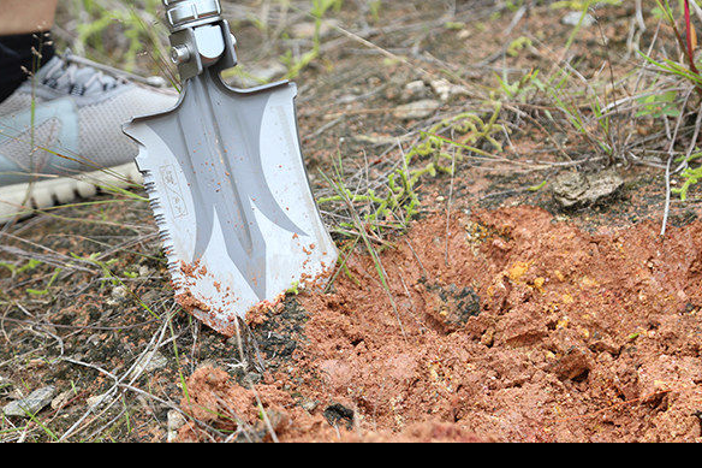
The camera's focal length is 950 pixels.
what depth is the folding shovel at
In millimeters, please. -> 706
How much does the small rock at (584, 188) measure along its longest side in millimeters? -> 51
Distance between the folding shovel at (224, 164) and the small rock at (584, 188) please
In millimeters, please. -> 264
